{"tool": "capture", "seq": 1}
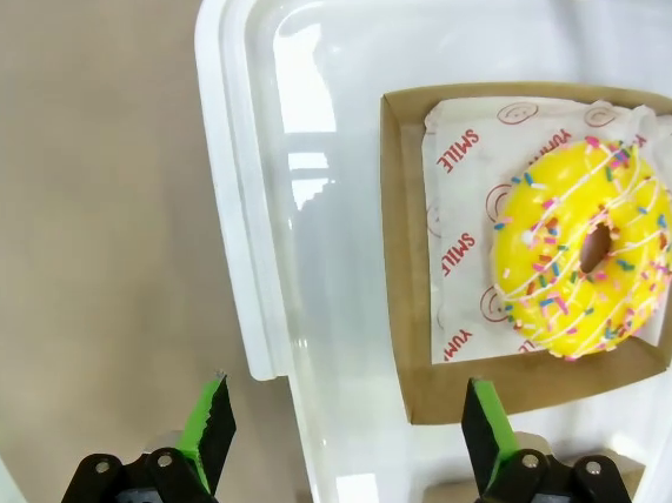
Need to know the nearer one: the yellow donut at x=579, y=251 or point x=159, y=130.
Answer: The yellow donut at x=579, y=251.
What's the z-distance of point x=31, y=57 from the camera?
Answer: 16.3 centimeters.
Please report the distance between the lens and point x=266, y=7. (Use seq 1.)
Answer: 14.6 centimeters.
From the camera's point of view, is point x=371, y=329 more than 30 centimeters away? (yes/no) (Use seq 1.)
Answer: No.
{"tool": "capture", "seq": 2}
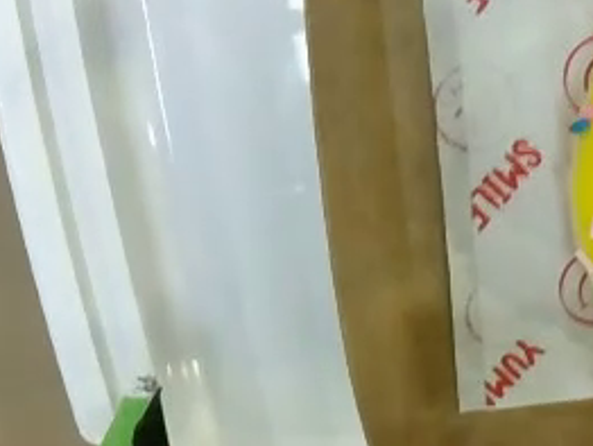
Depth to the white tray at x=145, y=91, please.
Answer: 16.4 centimeters.
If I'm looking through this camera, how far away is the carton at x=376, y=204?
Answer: 15.6 centimeters.
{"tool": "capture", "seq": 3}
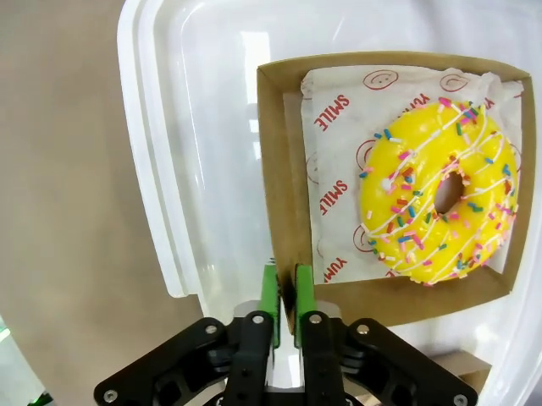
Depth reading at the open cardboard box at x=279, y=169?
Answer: 13.7 centimeters.
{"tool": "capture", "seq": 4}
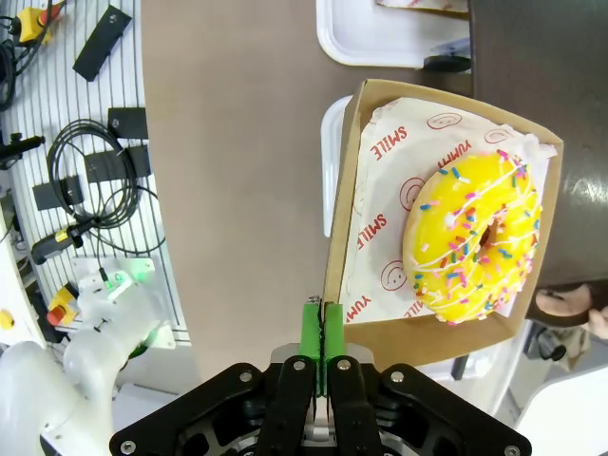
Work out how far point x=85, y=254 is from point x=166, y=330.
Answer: 26.1 centimeters.
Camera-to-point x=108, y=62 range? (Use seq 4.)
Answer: 52.3 centimeters.
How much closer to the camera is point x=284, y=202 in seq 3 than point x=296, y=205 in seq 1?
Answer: 3.6 centimeters.
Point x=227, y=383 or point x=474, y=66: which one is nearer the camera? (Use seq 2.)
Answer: Point x=474, y=66.
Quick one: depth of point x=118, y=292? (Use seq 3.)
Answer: 19.0 centimeters.
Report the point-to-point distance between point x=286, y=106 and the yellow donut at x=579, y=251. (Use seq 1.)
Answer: 13.1 centimeters.
